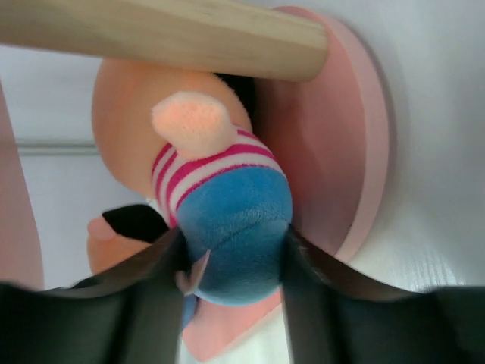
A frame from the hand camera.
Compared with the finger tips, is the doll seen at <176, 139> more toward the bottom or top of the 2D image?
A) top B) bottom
A
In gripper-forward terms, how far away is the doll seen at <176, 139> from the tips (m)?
0.006 metres.
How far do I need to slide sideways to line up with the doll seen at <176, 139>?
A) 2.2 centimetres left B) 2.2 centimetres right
A
